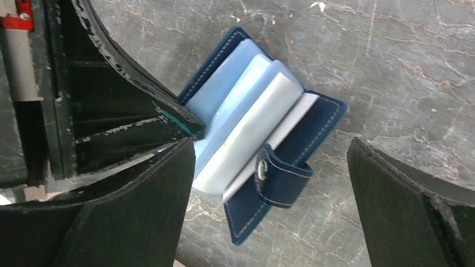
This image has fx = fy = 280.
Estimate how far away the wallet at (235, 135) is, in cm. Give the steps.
Physical span ≈ 9.6 cm
Endpoints: (179, 94), (305, 185)
Span in pixels = √((305 - 179)² + (185 - 94)²) = 155 px
Depth = focal length · physical span / span in pixels = 280 · 9.6 / 155 = 17.3 cm
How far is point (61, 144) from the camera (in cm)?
13.0
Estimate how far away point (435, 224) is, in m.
0.069
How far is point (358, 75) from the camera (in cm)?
22.8
